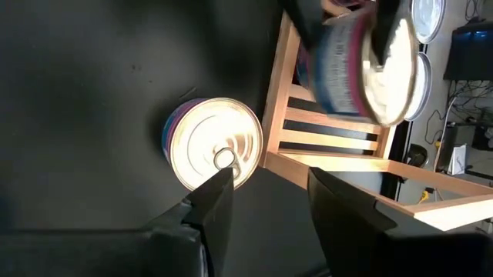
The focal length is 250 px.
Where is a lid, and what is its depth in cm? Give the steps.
Pixel: (424, 70)
Edge pixels: (414, 119), (427, 57)
Size in the image = sqrt((427 - 414)^2 + (119 - 57)^2) = 63 px
Physical size ≈ 8.0 cm
Distance = focal length * physical size / size in the image = 250 * 8.0 / 63 = 31.7 cm
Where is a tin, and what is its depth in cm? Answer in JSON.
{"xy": [211, 138], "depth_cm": 21.3}
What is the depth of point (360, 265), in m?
0.067
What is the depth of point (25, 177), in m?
0.183
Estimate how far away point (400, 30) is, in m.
0.169
